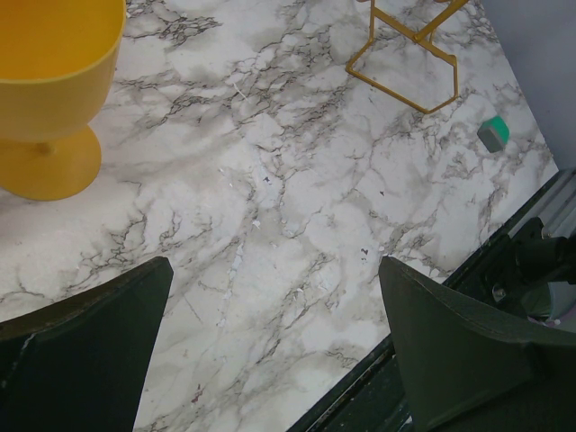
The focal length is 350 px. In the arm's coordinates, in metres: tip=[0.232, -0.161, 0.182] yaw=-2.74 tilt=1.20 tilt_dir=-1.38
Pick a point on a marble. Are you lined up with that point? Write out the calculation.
Marble: at (258, 166)
Going straight down, the gripper lands at: (185, 292)
Error right in the picture ≈ 0.061 m
Error up in the picture ≈ 0.124 m
Picture right, in the arm's axes = (cos(yaw), sin(yaw)) = (cos(-2.74), sin(-2.74)) = (-0.920, -0.391)
Picture up, in the arm's axes = (-sin(yaw), cos(yaw)) = (0.391, -0.920)
Move = error right · picture right + error up · picture up = 0.061 · (-0.920, -0.391) + 0.124 · (0.391, -0.920) = (-0.008, -0.138) m
Target = tip + move = (0.232, -0.161) + (-0.008, -0.138) = (0.224, -0.299) m
Length of the move = √((-0.008)² + (-0.138)²) = 0.138 m
Lined up (within 0.02 m)? 0.138 ≥ 0.02, so no
